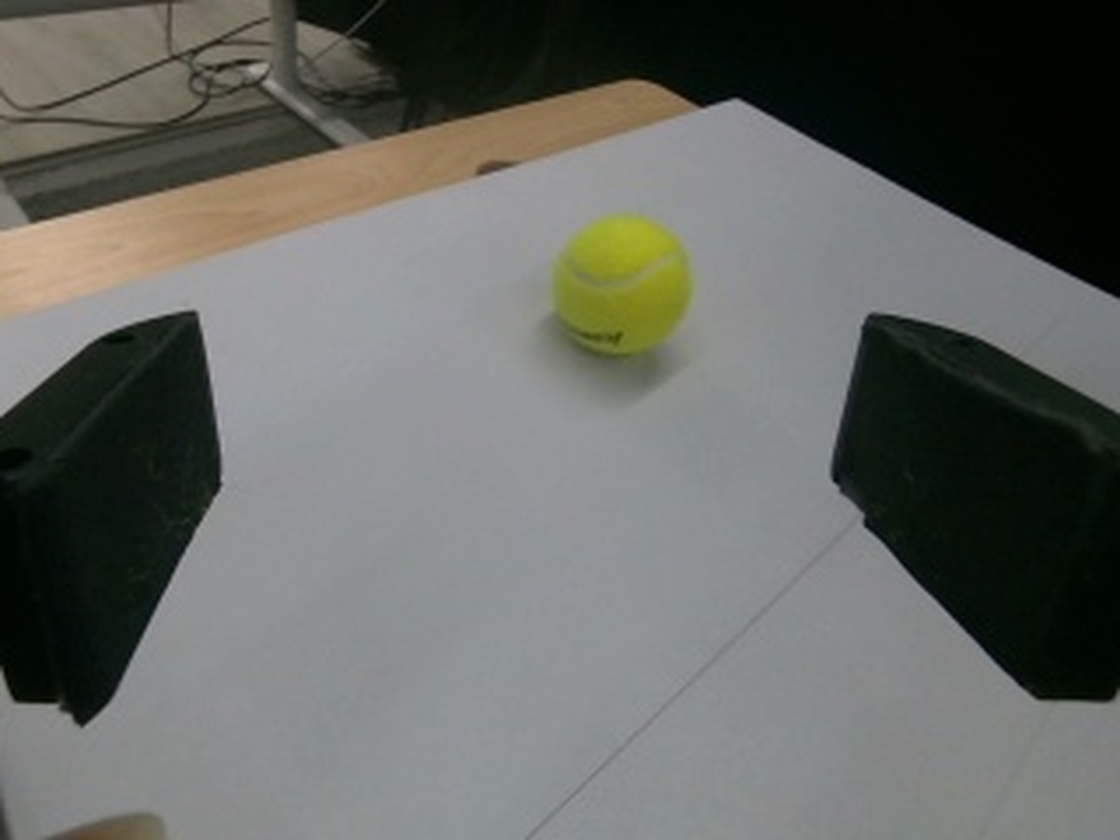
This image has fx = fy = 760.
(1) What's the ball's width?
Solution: 6.2 centimeters
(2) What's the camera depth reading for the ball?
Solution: 33.7 centimeters
